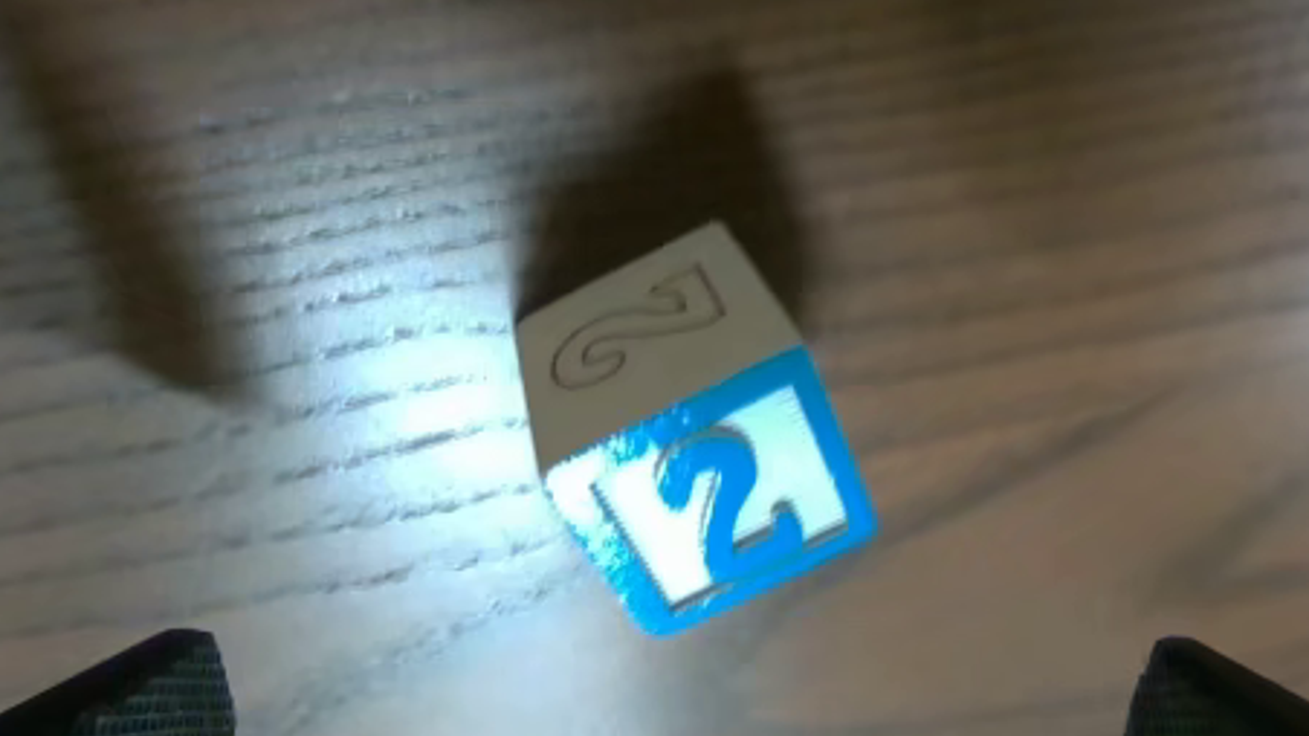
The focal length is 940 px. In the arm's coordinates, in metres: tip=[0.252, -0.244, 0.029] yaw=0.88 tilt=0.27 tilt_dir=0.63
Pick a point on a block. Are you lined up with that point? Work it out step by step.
Block: pixel (693, 453)
Going straight down, the gripper lands at: (637, 611)
Offset right in the picture ≈ 0.005 m
Offset up in the picture ≈ 0.020 m
Picture right, in the arm's axes = (cos(yaw), sin(yaw)) = (cos(0.88), sin(0.88)) = (0.637, 0.771)
Picture up, in the arm's axes = (-sin(yaw), cos(yaw)) = (-0.771, 0.637)
Move = offset right · picture right + offset up · picture up = 0.005 · (0.637, 0.771) + 0.020 · (-0.771, 0.637) = (-0.012, 0.017) m
Target = tip + move = (0.252, -0.244) + (-0.012, 0.017) = (0.240, -0.227) m
Distance to move = √((-0.012)² + 0.017²) = 0.021 m
Lined up (within 0.02 m)? 0.021 ≥ 0.02, so no
